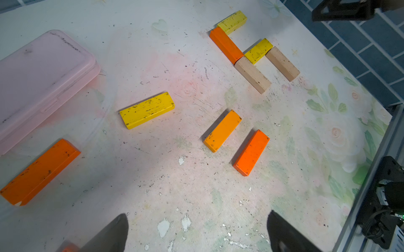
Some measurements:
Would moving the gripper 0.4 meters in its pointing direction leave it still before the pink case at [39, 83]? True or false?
false
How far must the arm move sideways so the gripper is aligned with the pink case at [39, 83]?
Around 229 millimeters left.
